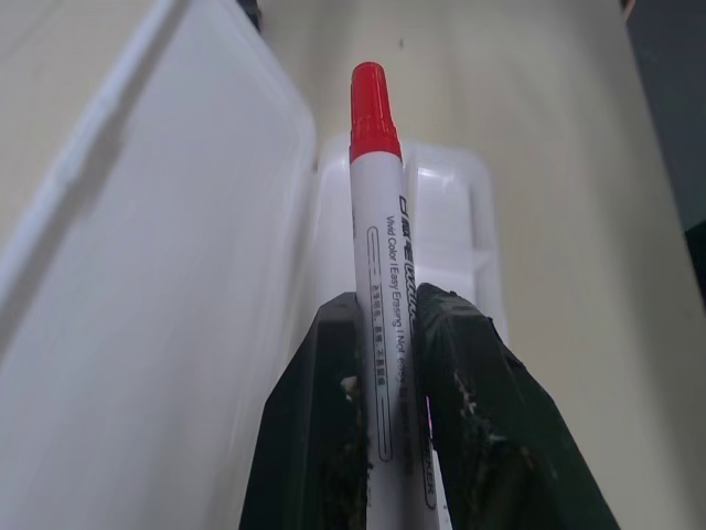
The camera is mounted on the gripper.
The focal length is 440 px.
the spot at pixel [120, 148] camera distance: 11.7cm
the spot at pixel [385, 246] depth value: 9.4cm
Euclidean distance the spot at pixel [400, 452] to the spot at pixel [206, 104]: 13.0cm
